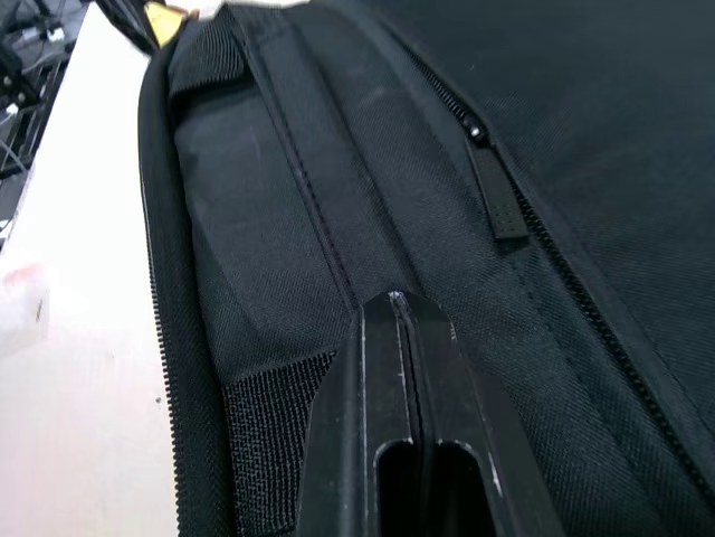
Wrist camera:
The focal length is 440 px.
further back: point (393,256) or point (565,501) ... Point (393,256)
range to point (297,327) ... 10.6 centimeters
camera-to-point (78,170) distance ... 24.8 centimeters
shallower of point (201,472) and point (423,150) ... Point (201,472)
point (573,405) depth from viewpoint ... 8.7 centimeters
